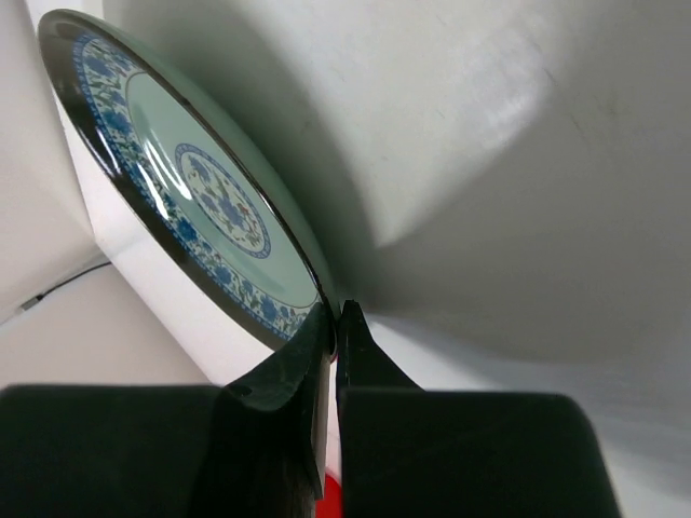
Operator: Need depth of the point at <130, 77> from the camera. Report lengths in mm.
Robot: I'd say 149 mm.
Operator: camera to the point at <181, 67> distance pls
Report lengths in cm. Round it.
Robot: Roughly 13 cm.
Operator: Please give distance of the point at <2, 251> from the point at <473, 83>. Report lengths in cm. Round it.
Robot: I get 58 cm.
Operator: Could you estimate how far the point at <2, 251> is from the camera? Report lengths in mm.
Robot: Somewhere near 472 mm.
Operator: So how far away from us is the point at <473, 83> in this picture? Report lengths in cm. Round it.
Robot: The camera is 7 cm from the point at <473, 83>.
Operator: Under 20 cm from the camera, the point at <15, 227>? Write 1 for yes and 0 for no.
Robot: 0
